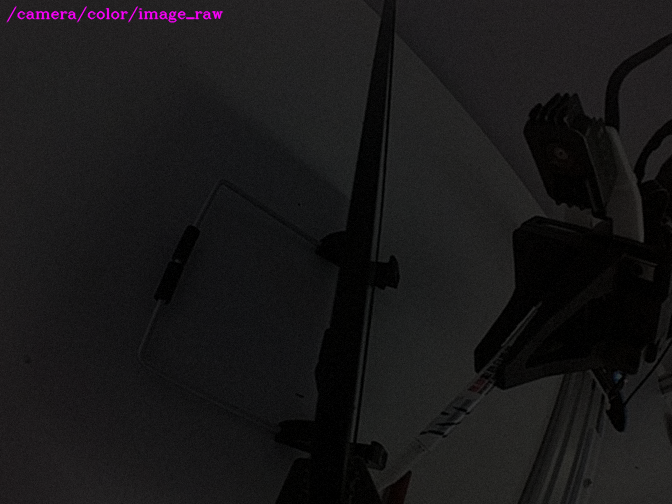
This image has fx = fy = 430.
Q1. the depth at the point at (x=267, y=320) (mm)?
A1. 291 mm

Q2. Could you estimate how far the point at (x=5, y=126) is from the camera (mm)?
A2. 237 mm

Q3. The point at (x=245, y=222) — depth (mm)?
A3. 323 mm

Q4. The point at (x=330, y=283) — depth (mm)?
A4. 343 mm

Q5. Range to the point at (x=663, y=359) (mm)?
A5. 724 mm

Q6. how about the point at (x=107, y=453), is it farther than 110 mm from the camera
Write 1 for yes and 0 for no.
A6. 1

